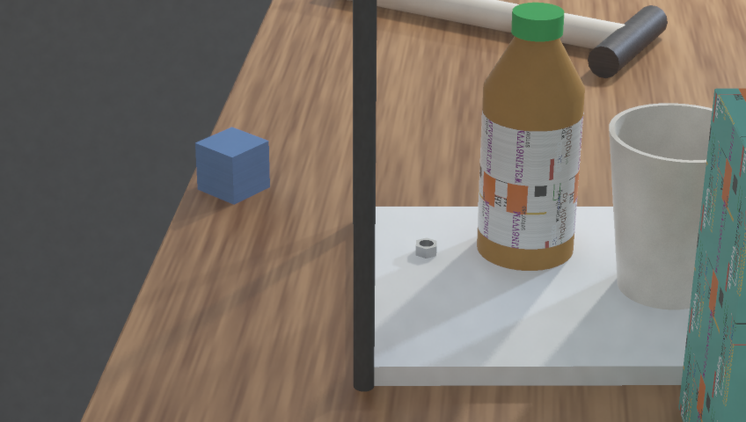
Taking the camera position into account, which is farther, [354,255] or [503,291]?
[503,291]

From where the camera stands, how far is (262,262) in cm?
99.0

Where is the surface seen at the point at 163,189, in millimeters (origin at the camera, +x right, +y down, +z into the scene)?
(-347, -36, 2619)

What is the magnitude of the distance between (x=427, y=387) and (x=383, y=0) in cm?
59.2

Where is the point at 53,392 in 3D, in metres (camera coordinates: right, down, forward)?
(-0.421, 0.239, 2.084)

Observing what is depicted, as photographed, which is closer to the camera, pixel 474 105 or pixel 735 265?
pixel 735 265

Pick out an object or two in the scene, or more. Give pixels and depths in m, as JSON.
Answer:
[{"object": "bottle", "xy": [530, 146], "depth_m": 0.919}, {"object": "hammer", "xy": [577, 31], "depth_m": 1.305}]

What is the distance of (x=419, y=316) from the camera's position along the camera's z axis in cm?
90.9

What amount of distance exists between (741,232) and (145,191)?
1978 mm

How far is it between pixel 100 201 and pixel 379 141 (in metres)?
1.495

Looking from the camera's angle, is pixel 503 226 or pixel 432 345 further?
pixel 503 226

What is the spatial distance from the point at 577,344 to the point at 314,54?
1.617 ft

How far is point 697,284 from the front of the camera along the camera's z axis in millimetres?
802

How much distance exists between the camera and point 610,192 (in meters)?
1.079

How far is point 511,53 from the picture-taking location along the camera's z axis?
916mm

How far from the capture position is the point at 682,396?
839 mm

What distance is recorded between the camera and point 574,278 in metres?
0.949

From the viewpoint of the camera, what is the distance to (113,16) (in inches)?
131.82
